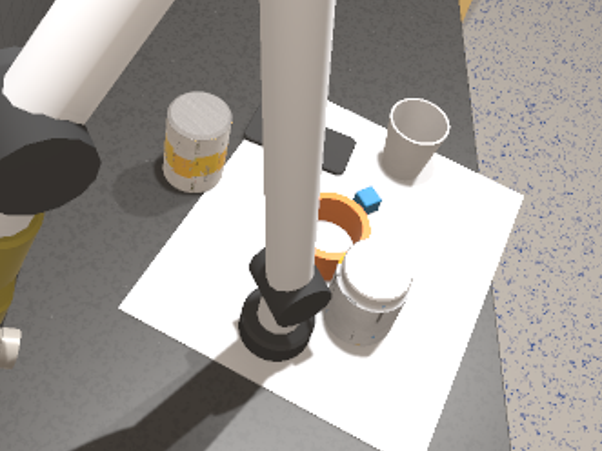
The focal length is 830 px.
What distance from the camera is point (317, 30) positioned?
50.2cm

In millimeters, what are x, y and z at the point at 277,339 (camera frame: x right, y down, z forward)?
(-24, 119, 896)

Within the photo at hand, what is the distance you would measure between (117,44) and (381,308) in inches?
20.82

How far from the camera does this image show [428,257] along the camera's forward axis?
3.382 feet

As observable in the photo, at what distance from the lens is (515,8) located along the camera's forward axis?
99.82 inches

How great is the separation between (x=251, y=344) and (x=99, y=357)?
159 millimetres

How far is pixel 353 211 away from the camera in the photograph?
99.5 centimetres

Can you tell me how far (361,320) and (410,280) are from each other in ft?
0.22

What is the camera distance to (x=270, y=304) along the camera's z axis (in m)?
0.84

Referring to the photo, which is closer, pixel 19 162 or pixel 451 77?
pixel 19 162

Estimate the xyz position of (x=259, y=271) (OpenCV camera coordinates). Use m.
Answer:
(-0.041, 0.046, 0.843)

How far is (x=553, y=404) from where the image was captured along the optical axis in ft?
5.89

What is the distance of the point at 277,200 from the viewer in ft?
2.23

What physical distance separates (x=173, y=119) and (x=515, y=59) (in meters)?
1.69

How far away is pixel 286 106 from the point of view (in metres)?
0.56

